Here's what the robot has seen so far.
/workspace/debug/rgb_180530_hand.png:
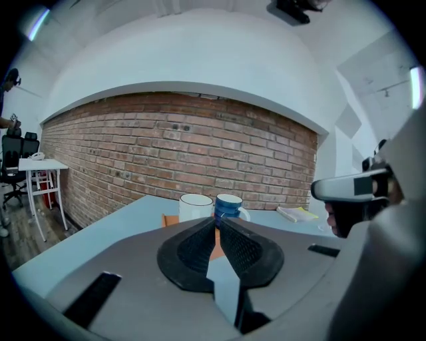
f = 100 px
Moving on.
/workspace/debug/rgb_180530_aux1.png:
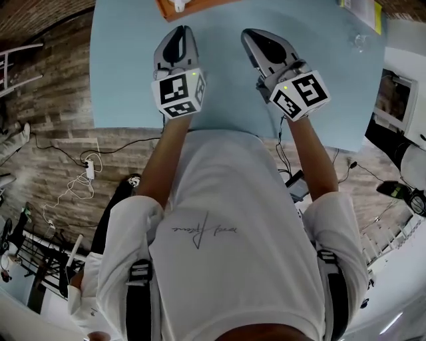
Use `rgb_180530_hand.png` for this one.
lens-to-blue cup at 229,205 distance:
23.9 cm.
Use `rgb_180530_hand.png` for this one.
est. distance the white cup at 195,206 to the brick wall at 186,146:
44.9 cm.
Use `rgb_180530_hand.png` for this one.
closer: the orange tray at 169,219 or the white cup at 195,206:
The white cup.
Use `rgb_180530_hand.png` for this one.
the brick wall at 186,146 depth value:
56.8 cm.
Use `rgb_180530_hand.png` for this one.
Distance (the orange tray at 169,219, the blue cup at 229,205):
17.5 cm.
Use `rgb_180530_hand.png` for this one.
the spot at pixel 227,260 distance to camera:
21.3 cm.
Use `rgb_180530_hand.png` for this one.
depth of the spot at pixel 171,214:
40.6 cm.
